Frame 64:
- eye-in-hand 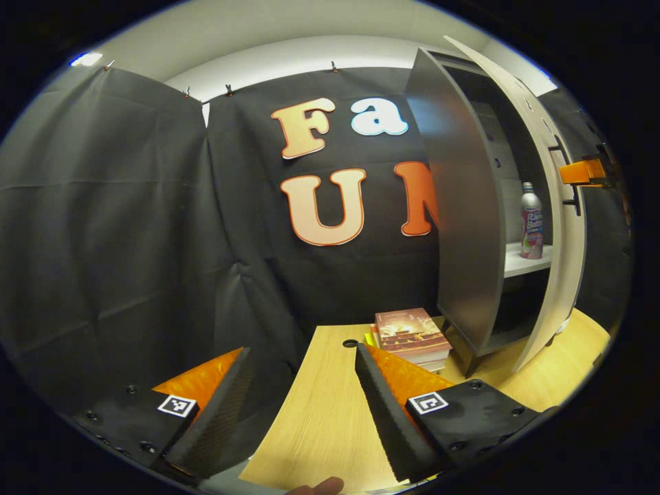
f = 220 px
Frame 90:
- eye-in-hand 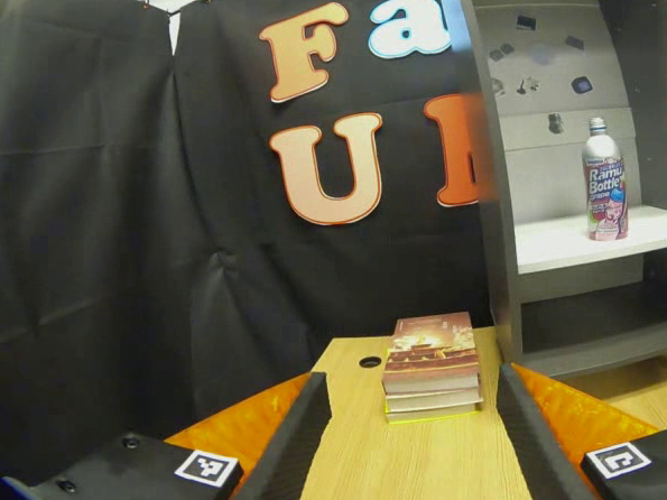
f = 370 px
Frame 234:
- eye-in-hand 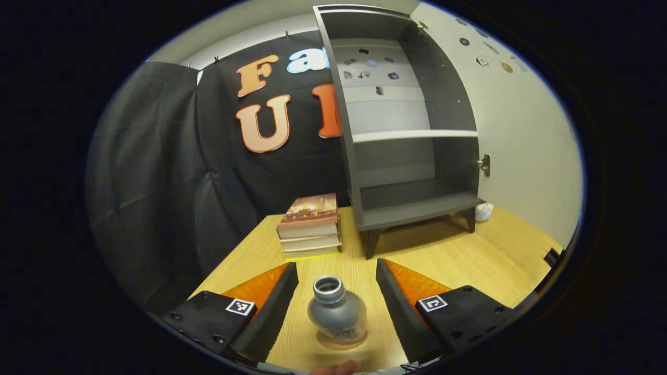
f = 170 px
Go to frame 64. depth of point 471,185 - 0.398 m.
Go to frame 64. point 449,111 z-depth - 0.359 m.
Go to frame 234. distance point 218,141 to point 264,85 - 0.450 m.
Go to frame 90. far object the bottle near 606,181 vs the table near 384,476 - The table.
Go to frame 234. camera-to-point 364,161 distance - 0.568 m.
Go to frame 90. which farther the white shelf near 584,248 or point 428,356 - Point 428,356.
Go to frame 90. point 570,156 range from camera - 0.593 m.
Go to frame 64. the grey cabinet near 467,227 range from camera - 0.456 m.
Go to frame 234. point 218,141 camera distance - 0.768 m.
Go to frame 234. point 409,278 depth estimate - 0.098 m.
